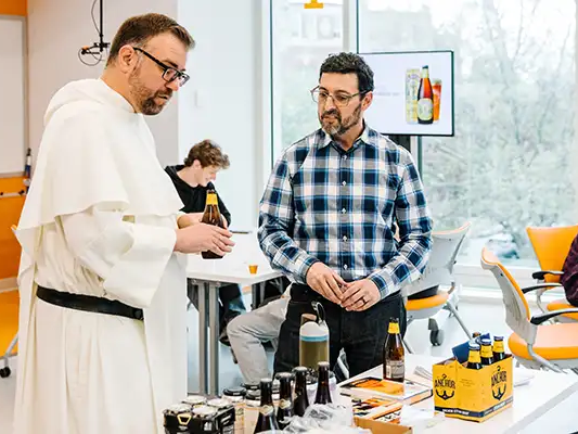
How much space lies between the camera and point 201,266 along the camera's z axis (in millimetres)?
5115

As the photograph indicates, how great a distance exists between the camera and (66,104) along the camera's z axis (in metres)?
2.65

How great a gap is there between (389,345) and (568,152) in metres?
5.19

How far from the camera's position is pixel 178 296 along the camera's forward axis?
278 cm

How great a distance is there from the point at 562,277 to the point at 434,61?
2.87 m

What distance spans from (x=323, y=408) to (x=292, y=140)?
6.71 meters

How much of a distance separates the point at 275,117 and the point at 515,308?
485 cm

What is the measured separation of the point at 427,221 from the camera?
11.1 feet

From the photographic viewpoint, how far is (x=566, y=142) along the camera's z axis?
7669 mm

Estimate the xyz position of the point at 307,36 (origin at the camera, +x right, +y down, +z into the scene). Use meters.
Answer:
(0.16, -1.60, 8.76)

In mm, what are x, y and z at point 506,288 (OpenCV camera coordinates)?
(979, 319, 4402)

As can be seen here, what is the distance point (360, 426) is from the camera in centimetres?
240

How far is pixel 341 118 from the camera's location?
3.25m

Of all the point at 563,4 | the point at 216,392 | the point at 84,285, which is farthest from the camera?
the point at 563,4

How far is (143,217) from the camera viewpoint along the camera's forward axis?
2.65 metres

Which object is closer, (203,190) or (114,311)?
(114,311)

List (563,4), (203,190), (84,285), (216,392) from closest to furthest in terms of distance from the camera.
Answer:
1. (84,285)
2. (216,392)
3. (203,190)
4. (563,4)

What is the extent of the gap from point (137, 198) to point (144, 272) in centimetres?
20

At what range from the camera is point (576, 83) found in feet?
24.7

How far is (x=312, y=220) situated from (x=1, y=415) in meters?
2.63

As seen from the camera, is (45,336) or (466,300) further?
(466,300)

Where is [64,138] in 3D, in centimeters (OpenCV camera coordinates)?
(-58, -20, 257)

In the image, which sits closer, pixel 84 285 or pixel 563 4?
pixel 84 285
